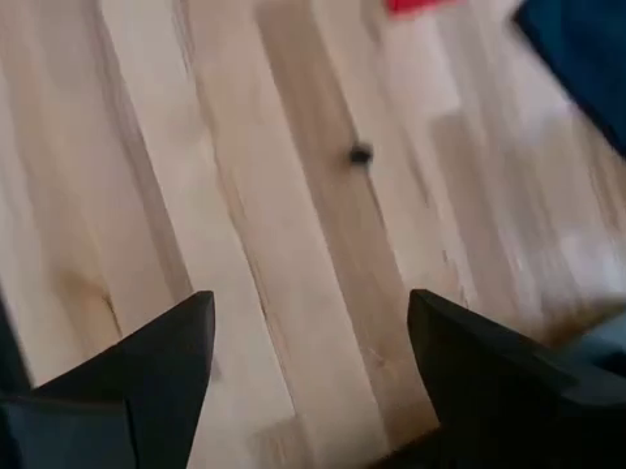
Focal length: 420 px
(1) To get the navy cloth at pixel [609, 43] centred in the shot as soon as possible, should the camera turn left or right?
Solution: right
(2) Relative to the navy cloth at pixel [609, 43], is the camera's pointing error a rightward one?
Solution: no
